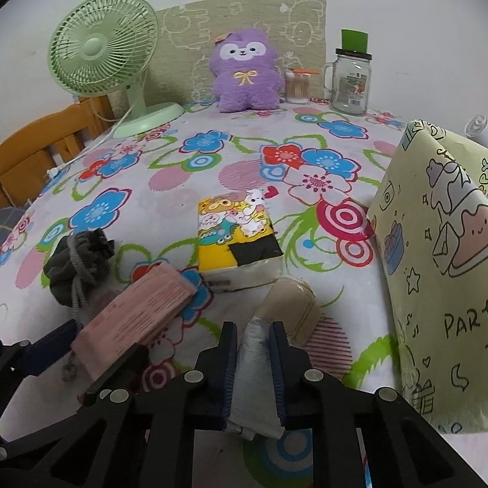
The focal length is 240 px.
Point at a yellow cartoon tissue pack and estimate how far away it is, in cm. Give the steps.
Pixel: (239, 246)
Edges: (198, 248), (273, 233)
Apparent span = √((273 − 198)² + (248 − 233)²) = 76 px
Actual span ≈ 4.8 cm
Distance from the camera = focal length × actual span / apparent span = 240 × 4.8 / 76 = 15.2 cm
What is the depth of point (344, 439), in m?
0.049
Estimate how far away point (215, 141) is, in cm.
30.6
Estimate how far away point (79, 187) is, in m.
0.278
